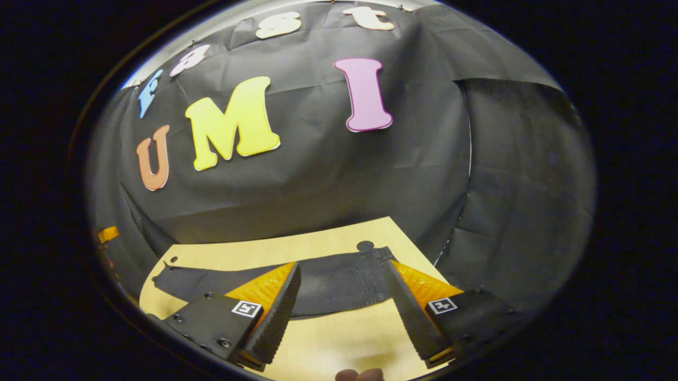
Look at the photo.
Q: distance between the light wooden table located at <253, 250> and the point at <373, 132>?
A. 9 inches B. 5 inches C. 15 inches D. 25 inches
D. 25 inches
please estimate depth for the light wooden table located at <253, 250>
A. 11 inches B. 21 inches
B. 21 inches
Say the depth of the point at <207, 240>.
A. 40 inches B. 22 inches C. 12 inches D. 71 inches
B. 22 inches
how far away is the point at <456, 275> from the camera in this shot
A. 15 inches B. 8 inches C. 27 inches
C. 27 inches
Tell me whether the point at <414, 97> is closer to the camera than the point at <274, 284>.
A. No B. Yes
A. No
